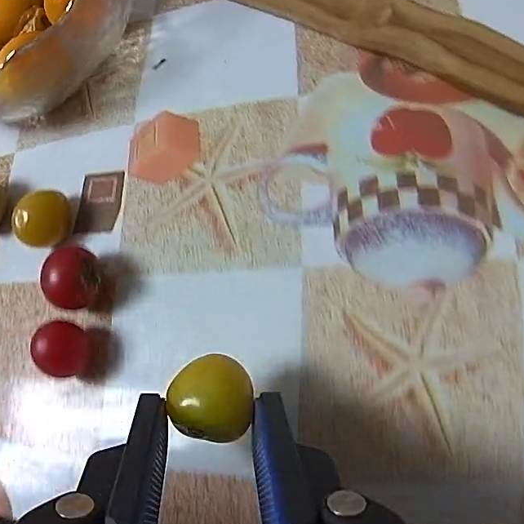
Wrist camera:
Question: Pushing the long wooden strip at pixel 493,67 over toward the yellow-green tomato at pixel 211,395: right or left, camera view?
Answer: Left.

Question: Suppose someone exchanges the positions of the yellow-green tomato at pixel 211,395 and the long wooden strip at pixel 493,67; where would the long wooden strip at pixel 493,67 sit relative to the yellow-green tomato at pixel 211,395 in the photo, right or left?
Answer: Left.

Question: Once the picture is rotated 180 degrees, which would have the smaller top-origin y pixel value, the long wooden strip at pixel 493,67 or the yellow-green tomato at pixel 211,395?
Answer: The yellow-green tomato.

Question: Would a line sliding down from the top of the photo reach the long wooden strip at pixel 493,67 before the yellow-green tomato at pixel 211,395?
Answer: Yes.

